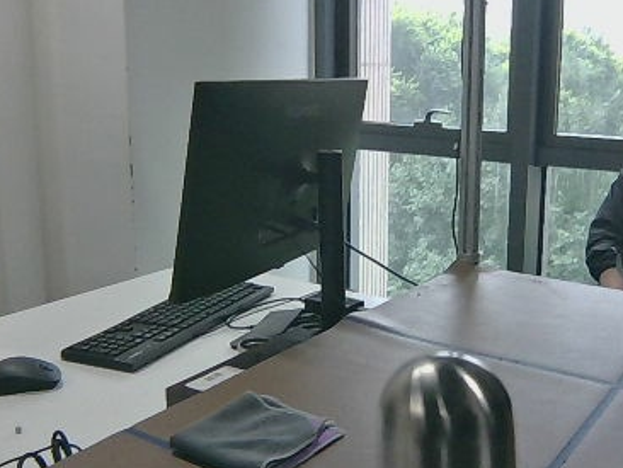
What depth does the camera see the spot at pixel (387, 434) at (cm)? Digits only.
13.4
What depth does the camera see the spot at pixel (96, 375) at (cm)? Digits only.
125.6
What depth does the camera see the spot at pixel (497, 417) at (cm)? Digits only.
12.7
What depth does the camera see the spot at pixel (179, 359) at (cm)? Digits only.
131.1
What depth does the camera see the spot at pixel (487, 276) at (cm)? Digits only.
140.2
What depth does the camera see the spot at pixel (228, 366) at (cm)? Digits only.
110.9
